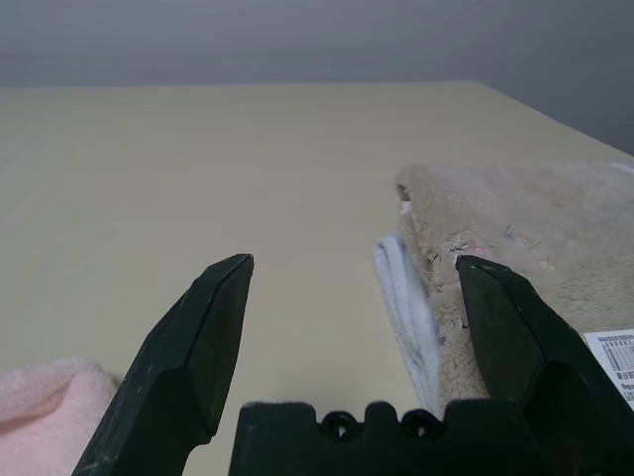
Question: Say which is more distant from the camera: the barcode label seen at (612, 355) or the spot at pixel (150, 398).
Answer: The barcode label seen at (612, 355)

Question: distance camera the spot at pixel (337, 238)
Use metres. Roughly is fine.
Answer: 0.31 meters

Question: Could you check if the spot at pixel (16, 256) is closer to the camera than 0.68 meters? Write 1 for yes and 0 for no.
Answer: 1

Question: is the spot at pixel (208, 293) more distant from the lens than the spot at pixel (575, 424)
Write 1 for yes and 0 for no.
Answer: 1

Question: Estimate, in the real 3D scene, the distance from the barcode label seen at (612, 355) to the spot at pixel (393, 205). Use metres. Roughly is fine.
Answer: 0.25 meters

